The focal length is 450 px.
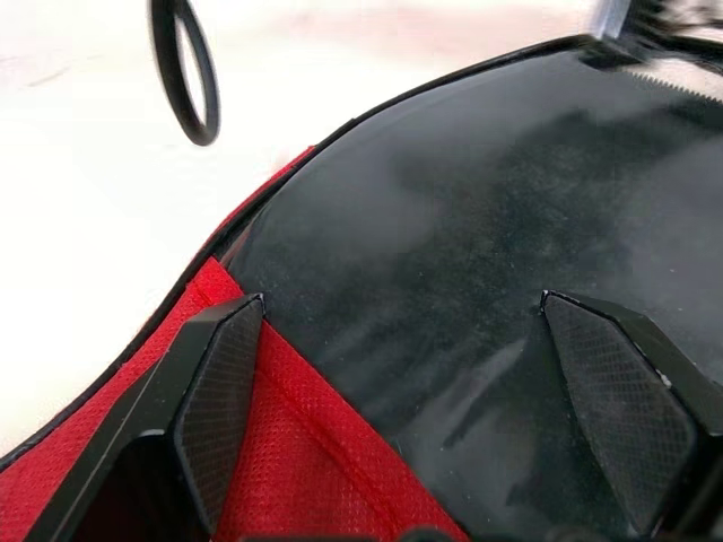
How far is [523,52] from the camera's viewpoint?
6.24 inches

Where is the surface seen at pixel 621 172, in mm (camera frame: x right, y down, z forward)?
(71, -26, 118)

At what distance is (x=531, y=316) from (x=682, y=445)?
0.046 metres

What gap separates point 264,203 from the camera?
11.9 cm

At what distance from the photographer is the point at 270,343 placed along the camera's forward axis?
0.099 meters

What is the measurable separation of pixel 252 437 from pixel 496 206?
83 millimetres

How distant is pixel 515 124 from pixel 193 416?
113mm

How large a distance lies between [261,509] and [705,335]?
104 millimetres

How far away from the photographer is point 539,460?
0.087m

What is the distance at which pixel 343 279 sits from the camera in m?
0.109

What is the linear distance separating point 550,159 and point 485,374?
0.209 feet

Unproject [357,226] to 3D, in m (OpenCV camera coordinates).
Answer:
(0.000, -0.011, 0.115)

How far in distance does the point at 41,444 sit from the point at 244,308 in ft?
0.167

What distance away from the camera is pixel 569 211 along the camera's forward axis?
0.383 feet

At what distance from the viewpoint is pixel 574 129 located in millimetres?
126

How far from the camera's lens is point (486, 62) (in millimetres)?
162

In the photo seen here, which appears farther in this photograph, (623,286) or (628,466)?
(623,286)

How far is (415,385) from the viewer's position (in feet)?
0.313

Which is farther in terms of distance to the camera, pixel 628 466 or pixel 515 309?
pixel 515 309

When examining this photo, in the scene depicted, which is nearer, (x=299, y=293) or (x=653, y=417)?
(x=653, y=417)

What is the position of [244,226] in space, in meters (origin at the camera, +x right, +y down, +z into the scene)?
(-0.029, -0.012, 0.118)
